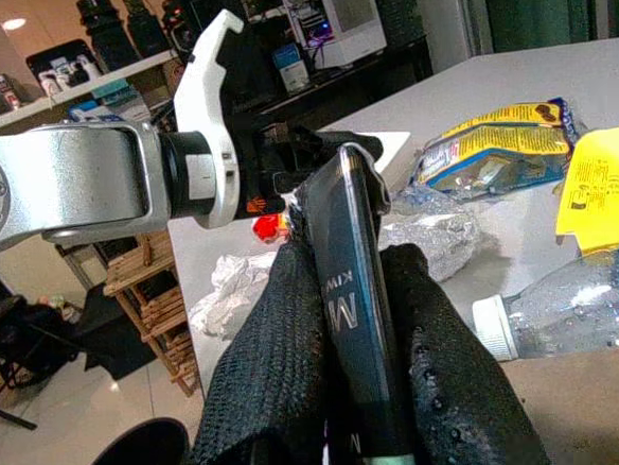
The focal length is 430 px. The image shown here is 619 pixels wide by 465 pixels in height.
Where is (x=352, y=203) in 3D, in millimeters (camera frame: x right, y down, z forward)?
(7, -5, 67)

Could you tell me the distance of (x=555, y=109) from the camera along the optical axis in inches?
14.44

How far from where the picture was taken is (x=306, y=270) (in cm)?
7.8

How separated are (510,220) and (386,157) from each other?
0.558ft

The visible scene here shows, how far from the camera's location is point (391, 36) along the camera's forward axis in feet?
4.212

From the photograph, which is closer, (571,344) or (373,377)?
(373,377)

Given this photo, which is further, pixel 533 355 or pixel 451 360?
pixel 533 355

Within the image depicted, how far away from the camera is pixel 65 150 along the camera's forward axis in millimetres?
195

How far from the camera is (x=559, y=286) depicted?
0.192m

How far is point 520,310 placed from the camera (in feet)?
0.638

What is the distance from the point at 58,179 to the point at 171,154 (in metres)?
0.052

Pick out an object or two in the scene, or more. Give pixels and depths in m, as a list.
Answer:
- thin dark packet [360, 294]: 0.063 m

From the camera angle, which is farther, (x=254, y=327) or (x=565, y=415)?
(x=565, y=415)

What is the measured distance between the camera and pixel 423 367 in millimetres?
60

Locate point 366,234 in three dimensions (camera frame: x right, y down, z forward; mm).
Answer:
(9, 0, 66)

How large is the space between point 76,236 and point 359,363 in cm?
18.6

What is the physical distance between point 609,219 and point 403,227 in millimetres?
114

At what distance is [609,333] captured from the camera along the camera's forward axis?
166 millimetres
